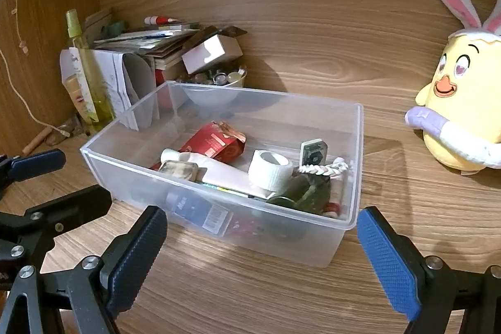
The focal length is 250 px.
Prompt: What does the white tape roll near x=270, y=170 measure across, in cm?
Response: approximately 3.8 centimetres

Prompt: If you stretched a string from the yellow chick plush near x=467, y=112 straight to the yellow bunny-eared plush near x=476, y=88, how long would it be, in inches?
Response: approximately 1.1 inches

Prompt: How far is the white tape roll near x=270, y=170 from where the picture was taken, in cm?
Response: approximately 22.4 centimetres

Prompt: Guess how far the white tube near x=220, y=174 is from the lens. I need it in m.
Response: approximately 0.251 metres

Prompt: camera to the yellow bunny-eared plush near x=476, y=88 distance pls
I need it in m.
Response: approximately 0.190 metres

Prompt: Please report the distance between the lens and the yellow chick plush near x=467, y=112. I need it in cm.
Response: approximately 20.1 centimetres

